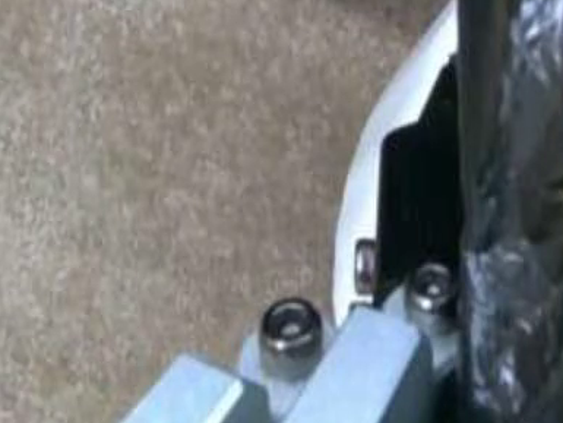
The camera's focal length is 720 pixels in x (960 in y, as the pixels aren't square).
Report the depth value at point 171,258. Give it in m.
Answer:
0.381
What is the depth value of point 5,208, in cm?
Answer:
37.3
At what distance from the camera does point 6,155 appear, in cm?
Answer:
37.7
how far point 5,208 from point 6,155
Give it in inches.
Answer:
0.8
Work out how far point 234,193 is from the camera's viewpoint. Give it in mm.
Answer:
392
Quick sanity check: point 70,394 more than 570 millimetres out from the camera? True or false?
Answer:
False
